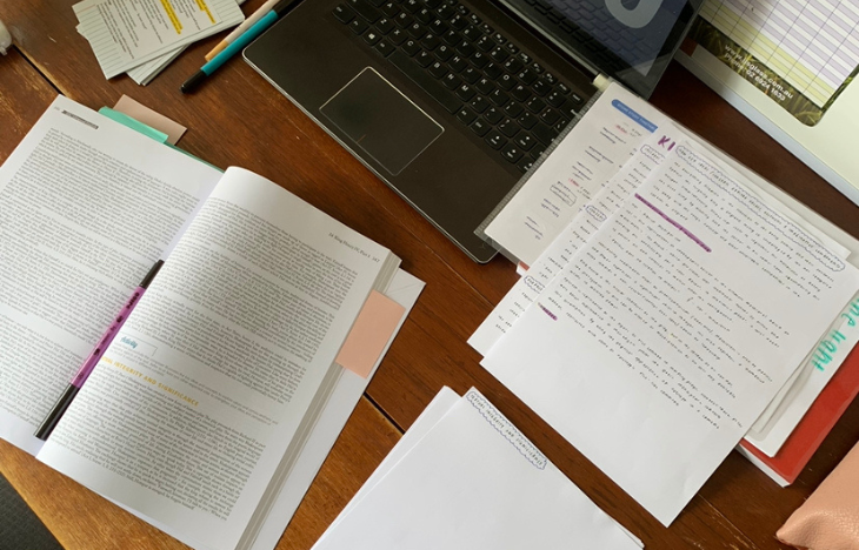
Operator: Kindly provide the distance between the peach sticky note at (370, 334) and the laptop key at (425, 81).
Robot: 10.0 in
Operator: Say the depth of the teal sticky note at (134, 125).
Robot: 39.8 in
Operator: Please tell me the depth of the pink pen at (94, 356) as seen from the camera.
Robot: 36.5 in
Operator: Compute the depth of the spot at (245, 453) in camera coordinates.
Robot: 35.4 in
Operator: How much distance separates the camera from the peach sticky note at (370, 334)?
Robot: 37.4 in
